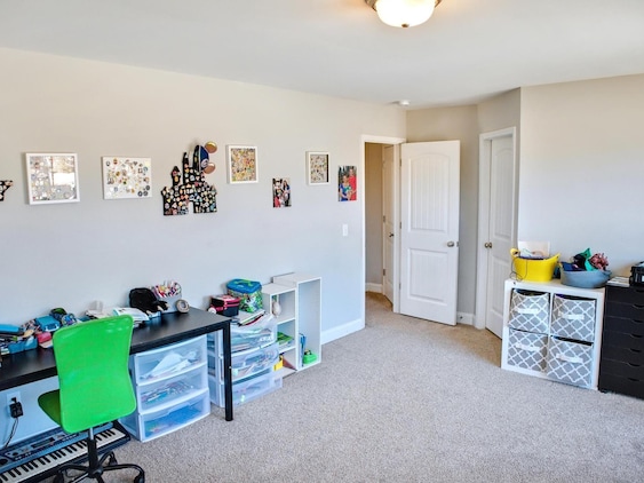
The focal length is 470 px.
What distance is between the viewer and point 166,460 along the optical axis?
2.70 metres

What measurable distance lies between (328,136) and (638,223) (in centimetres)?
265

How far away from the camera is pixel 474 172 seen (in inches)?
197

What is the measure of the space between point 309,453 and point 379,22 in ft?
7.86

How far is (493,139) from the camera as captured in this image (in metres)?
4.75

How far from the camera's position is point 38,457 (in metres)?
2.64

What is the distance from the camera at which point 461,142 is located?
5.08 m

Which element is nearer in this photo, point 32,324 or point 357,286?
point 32,324

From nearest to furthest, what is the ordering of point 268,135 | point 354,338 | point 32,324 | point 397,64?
point 32,324, point 397,64, point 268,135, point 354,338

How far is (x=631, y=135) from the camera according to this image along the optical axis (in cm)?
375

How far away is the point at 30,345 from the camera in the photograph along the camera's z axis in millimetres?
2552

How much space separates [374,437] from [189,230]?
1908mm

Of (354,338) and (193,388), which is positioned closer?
(193,388)

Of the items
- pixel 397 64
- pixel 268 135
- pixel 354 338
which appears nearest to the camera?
pixel 397 64

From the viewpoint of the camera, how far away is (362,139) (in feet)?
15.9

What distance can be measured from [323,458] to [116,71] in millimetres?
2706

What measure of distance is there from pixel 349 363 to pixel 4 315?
8.56ft

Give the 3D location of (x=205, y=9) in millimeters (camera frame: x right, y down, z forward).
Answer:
(-526, -1044, 2124)

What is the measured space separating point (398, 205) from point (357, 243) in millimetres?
892

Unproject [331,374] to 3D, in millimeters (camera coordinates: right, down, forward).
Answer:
(74, 1096, 3906)

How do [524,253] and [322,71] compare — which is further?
[524,253]

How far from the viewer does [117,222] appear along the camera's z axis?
10.1 ft

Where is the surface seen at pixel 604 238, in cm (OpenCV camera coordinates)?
(229, -2, 391)
